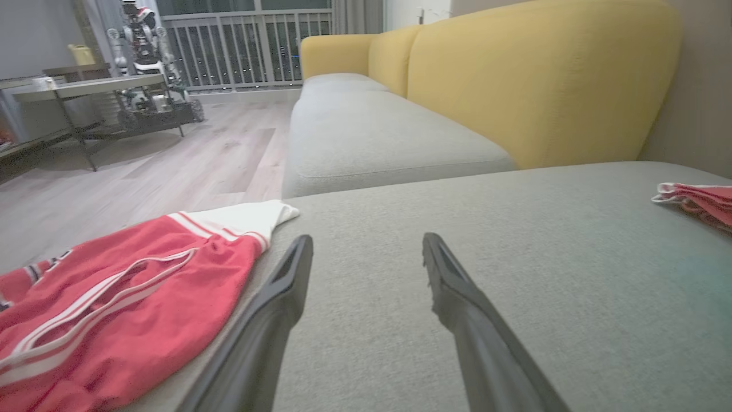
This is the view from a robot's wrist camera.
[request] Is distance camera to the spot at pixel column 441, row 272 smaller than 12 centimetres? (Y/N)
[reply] Y
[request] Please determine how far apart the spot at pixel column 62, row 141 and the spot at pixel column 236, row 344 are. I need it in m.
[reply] It's about 3.367 metres.
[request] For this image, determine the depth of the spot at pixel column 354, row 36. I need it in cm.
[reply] Looks like 258.8 centimetres.
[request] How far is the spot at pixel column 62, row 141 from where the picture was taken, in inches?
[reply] 86.6 inches from the camera.
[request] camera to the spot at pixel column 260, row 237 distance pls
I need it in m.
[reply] Its depth is about 0.289 metres.
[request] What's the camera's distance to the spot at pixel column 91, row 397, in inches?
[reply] About 6.0 inches from the camera.
